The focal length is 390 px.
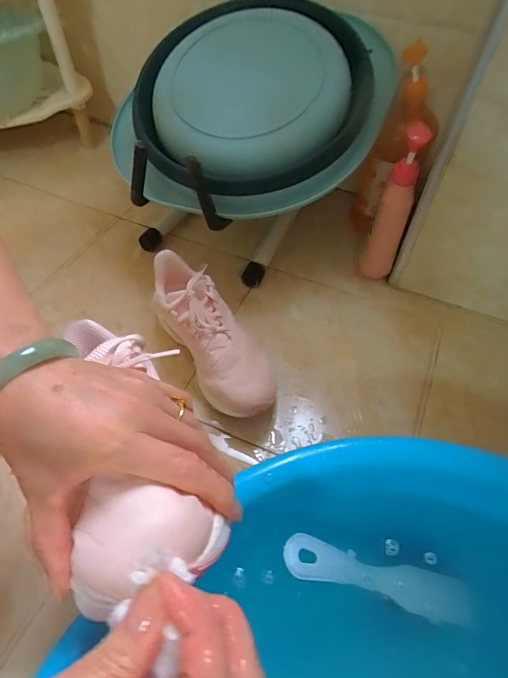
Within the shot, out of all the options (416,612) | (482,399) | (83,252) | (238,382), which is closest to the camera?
(416,612)

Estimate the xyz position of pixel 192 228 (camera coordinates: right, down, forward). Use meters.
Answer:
(-0.112, -0.202, 0.723)

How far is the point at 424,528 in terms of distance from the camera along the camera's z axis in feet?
1.08

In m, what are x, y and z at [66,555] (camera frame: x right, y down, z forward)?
(-0.099, 0.114, 0.208)

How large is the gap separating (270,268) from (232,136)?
0.23 meters

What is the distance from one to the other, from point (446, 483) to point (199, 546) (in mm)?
213

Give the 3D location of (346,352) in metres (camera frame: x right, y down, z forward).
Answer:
(0.134, 0.020, 0.571)

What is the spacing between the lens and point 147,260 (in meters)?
0.70

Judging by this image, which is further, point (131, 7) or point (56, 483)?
point (131, 7)

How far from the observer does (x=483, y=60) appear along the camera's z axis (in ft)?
1.38

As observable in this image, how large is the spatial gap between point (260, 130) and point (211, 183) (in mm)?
92

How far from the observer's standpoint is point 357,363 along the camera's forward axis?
1.836ft

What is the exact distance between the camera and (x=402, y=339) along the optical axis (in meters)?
0.59

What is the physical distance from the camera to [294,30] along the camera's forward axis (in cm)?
55.1

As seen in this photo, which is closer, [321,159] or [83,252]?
[321,159]

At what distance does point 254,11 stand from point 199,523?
0.69 metres

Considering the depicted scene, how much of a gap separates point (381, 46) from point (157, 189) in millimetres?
380

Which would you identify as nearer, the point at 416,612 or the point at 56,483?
the point at 56,483

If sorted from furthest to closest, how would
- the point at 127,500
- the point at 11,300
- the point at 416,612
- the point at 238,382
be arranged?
the point at 238,382
the point at 416,612
the point at 11,300
the point at 127,500

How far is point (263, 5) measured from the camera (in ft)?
1.93

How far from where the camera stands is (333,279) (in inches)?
26.07

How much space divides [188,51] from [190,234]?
0.884 feet

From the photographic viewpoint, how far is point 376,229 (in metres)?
0.61
